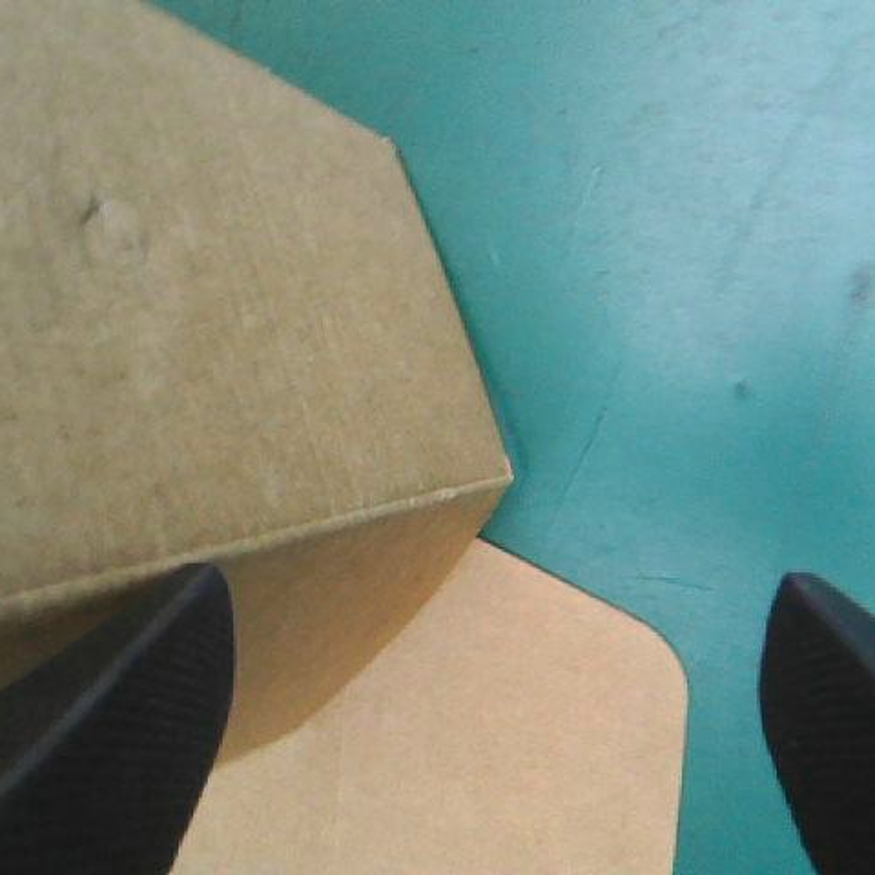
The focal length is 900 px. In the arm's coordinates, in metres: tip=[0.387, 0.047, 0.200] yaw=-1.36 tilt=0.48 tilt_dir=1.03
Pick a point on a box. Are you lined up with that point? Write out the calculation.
Box: pixel (146, 310)
Spot straight below the gripper: (658, 501)
Error right in the image ≈ -0.055 m
Error up in the image ≈ 0.043 m
Image right, in the arm's axes = (cos(yaw), sin(yaw)) = (cos(-1.36), sin(-1.36)) = (0.209, -0.978)
Image up, in the arm's axes = (-sin(yaw), cos(yaw)) = (0.978, 0.209)
Move = error right × image right + error up × image up = -0.055 × (0.209, -0.978) + 0.043 × (0.978, 0.209) = (0.031, 0.063) m
New position = tip + move = (0.387, 0.047) + (0.031, 0.063) = (0.418, 0.110) m
Length of the move = √(0.031² + 0.063²) = 0.070 m
Lined up (within 0.02 m)? 0.070 ≥ 0.02, so no
